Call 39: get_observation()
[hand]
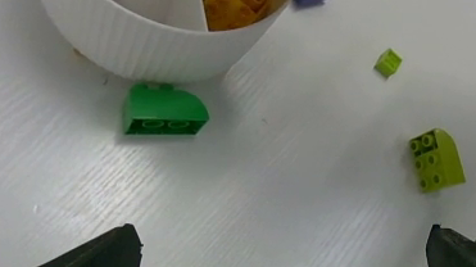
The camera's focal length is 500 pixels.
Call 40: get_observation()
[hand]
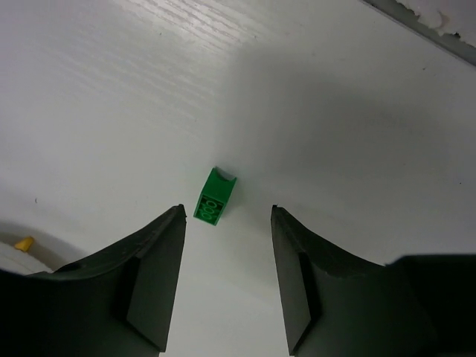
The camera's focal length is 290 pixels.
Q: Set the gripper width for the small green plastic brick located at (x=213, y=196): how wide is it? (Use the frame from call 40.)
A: 1.6 cm
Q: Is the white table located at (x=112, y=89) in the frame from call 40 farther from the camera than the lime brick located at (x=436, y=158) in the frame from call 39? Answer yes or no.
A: no
